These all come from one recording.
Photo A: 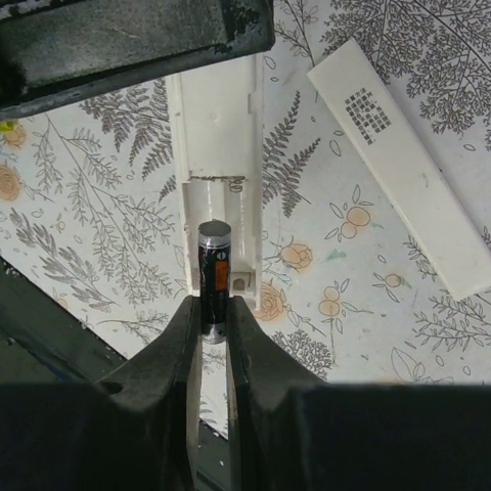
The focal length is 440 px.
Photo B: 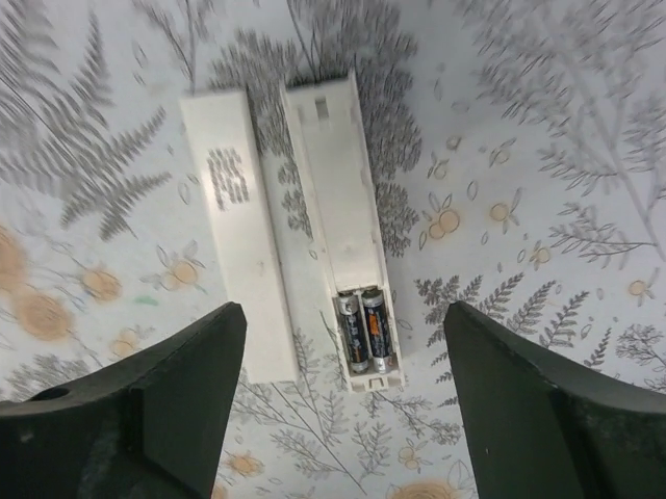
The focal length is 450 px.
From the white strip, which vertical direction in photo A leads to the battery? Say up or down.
down
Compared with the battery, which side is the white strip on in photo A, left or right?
right
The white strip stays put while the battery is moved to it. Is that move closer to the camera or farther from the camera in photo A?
farther
